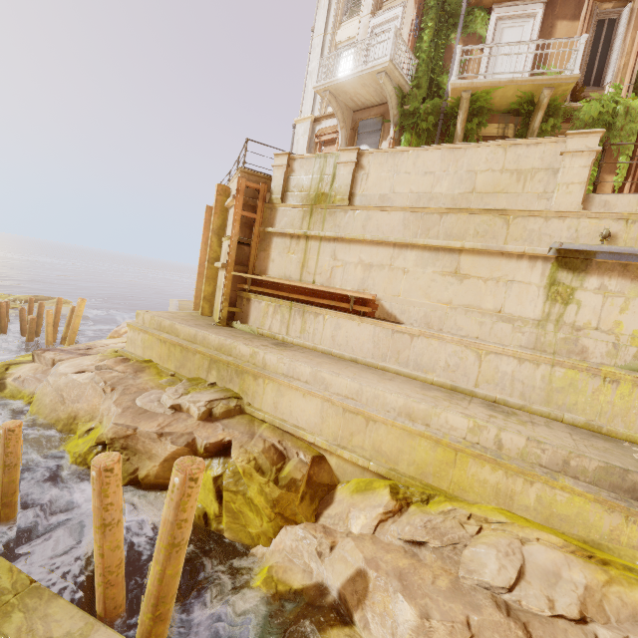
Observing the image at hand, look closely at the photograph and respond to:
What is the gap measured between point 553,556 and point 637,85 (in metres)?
14.1

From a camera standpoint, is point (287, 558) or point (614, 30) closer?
point (287, 558)

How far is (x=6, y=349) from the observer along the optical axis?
594 inches

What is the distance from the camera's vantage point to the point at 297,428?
7.10 metres

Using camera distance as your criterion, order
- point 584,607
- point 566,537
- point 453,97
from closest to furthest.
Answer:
1. point 584,607
2. point 566,537
3. point 453,97

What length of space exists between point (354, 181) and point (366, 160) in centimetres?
61

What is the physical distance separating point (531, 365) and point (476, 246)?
2786mm

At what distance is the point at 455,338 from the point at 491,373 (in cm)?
105

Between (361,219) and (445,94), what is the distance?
25.1ft

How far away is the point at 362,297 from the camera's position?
8.59m

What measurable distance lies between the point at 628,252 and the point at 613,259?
0.25m

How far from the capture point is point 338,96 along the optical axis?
43.4 feet

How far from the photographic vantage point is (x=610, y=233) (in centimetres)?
611

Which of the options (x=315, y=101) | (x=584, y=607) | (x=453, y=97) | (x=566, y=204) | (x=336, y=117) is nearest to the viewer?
(x=584, y=607)

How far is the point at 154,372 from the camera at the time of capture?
9195 mm

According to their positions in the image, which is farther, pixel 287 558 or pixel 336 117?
pixel 336 117

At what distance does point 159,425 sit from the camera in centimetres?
691

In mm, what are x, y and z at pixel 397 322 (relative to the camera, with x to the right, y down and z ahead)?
(1972, 88, 8039)

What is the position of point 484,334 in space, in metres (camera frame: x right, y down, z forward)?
(3.72, 0.35, 7.15)

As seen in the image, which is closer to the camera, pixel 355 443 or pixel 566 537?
pixel 566 537

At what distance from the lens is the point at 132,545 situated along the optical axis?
20.2ft

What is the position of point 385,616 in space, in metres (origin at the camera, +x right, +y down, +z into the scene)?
(0.88, 3.93, 4.21)

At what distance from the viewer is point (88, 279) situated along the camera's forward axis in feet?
177
